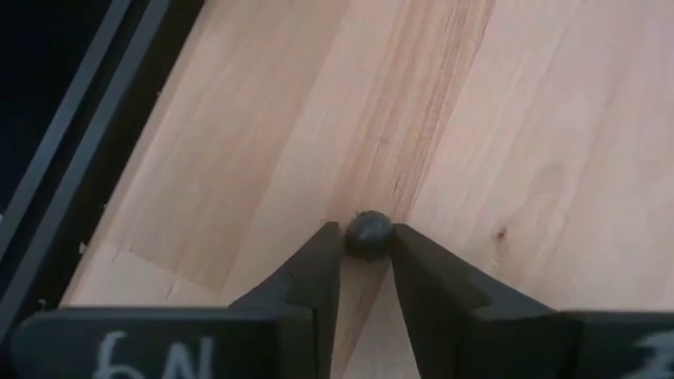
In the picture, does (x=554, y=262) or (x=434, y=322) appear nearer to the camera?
(x=434, y=322)

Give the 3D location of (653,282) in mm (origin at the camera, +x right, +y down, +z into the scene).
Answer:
(96, 28, 103)

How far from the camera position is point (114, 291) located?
0.106m

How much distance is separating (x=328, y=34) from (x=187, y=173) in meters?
0.063

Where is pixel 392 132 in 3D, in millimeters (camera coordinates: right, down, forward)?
(18, -18, 108)

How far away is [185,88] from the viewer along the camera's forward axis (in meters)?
0.110

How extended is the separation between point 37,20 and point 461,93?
13.7cm

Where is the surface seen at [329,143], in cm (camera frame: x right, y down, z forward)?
(-0.2, -1.5, 10.8)

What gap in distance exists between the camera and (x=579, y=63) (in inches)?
4.30

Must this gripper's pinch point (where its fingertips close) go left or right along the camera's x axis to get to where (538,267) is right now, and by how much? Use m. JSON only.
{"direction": "right", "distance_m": 0.052}

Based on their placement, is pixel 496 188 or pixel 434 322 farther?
pixel 496 188

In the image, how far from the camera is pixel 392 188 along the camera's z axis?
0.106 meters

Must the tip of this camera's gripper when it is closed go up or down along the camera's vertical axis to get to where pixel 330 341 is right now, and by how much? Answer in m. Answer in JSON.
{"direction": "down", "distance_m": 0.017}

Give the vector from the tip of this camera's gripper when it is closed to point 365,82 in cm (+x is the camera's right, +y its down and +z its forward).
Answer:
(-0.1, -5.3, 0.1)

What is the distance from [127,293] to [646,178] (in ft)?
0.539

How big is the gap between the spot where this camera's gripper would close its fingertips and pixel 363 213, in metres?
0.013

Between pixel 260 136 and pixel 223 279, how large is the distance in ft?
0.150

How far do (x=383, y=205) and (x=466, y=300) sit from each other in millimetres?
46

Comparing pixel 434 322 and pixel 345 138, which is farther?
pixel 345 138

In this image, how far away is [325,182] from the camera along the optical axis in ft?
0.348

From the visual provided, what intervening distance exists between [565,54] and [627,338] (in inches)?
4.08

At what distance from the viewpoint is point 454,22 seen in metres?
0.112

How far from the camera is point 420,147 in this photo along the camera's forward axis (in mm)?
107

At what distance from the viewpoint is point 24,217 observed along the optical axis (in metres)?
0.103

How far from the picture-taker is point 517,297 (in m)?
0.063
